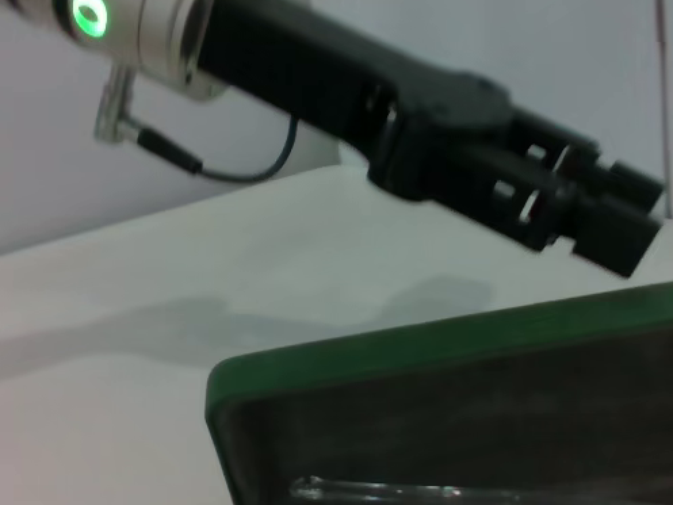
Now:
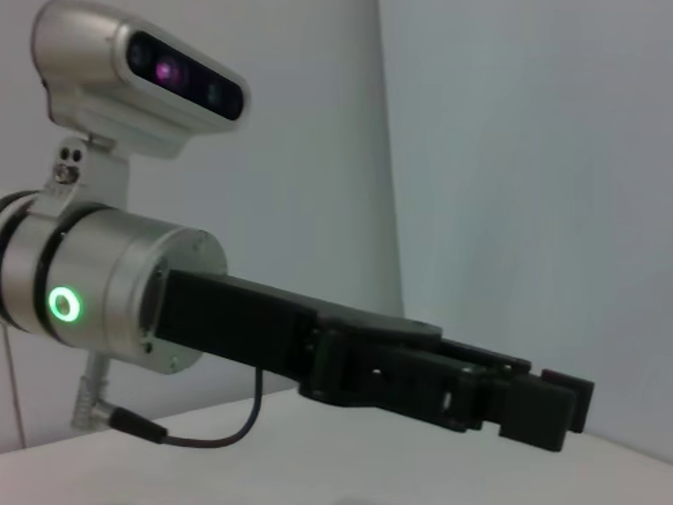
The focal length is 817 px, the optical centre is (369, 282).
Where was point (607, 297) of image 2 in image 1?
[529, 50]
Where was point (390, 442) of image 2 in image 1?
[329, 223]
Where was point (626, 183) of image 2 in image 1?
out of view
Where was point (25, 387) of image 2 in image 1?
out of view
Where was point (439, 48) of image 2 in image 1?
out of view
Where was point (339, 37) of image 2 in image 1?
out of view
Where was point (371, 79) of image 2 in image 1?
out of view
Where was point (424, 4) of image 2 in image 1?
out of view
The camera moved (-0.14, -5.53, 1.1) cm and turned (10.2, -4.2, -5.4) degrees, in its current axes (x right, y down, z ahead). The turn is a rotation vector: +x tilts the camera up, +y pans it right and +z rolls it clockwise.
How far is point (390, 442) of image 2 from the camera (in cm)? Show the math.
Same point in image 1: (329, 223)
Lens distortion: small
Corrected for the turn = (329, 223) rotated by (-10.2, 4.2, 5.4) degrees = (388, 368)
Parallax in y = 368 - 442 = -74 px
Pixels from centre = 368 - 282 = 86 px
Depth = (focal length * move down - pixels from centre * move ahead) / parallax = (817 * (-5.53) - 86 * 1.1) / (-74) = (-4518.01 - 94.6) / (-74) = -4612.61 / (-74) = 62.3 cm
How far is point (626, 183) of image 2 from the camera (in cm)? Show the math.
Same point in image 1: out of view, so can't triangulate
Depth: about 54.0 cm
